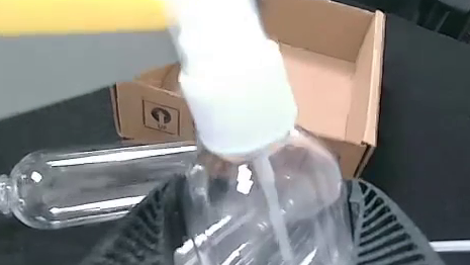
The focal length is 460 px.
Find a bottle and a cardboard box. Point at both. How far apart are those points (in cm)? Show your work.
Bottle: pixel (77, 187), depth ≈ 22.3 cm
Cardboard box: pixel (331, 40), depth ≈ 38.9 cm
Gap across the image ≈ 17.3 cm
Depth gap = 38.9 - 22.3 = 16.6 cm
Distance = sqrt(gap across the image^2 + depth gap^2) = sqrt(17.3^2 + 16.6^2) = 24.0 cm
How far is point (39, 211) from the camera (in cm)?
21.9
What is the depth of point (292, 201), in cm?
10.6
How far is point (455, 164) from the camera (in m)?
0.312
